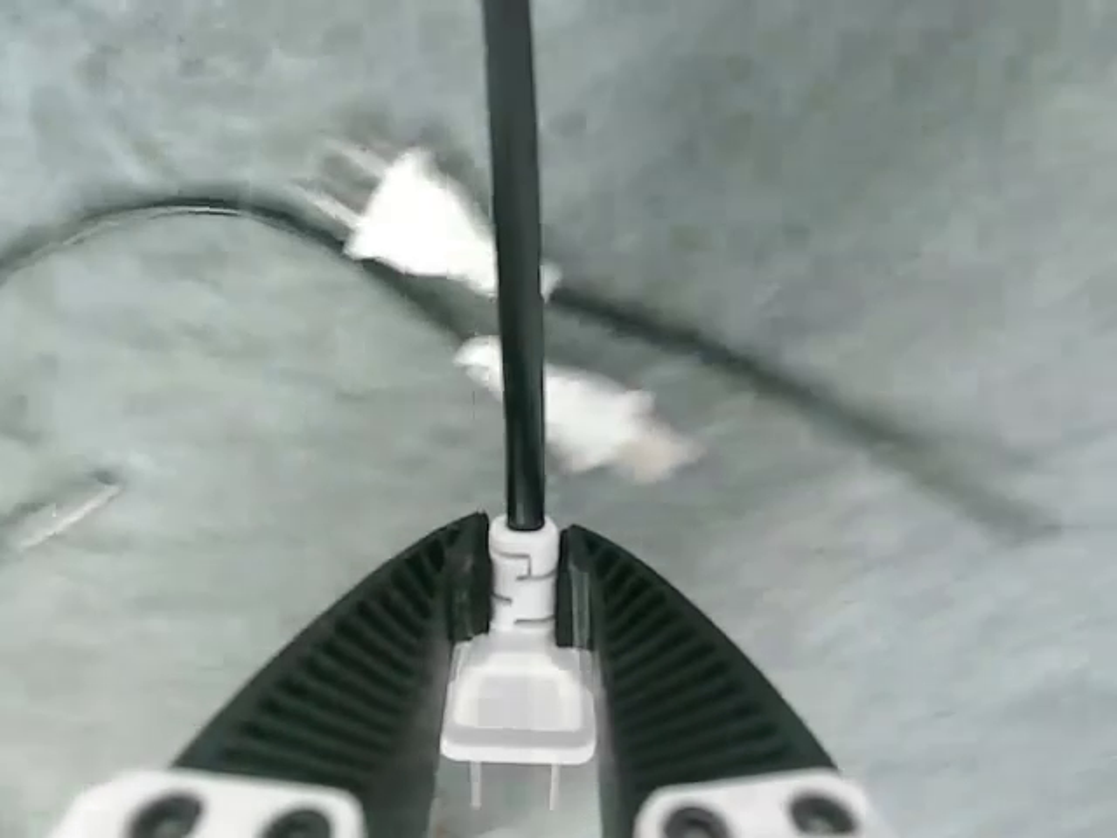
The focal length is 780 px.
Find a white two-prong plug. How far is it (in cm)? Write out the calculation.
Location: (416, 222)
Edges: (391, 266), (423, 150)
Span in the image = √((423 − 391)² + (266 − 150)²) = 120 px
Real span ≈ 2.7 cm
Distance = focal length × real span / span in the image = 780 × 2.7 / 120 = 17.6 cm
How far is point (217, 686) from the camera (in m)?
0.240
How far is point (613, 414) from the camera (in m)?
0.195
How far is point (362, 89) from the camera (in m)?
0.165
